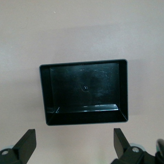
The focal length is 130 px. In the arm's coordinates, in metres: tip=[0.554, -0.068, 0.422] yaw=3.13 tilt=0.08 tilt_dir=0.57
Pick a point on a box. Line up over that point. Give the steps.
Box: at (85, 118)
Spot straight below the gripper: (86, 80)
Gap right in the image ≈ -0.003 m
Gap up in the image ≈ -0.153 m
Image right, in the arm's axes = (cos(yaw), sin(yaw)) = (cos(3.13), sin(3.13)) = (-1.000, 0.012)
Image up, in the arm's axes = (-sin(yaw), cos(yaw)) = (-0.012, -1.000)
Move = gap right × image right + gap up × image up = -0.003 × (-1.000, 0.012) + (-0.153) × (-0.012, -1.000) = (0.005, 0.153) m
Goal = tip + move = (0.554, -0.068) + (0.005, 0.153) = (0.559, 0.085) m
Length of the move = √(0.005² + 0.153²) = 0.153 m
Lined up before moving (within 0.02 m)? 0.153 ≥ 0.02, so no
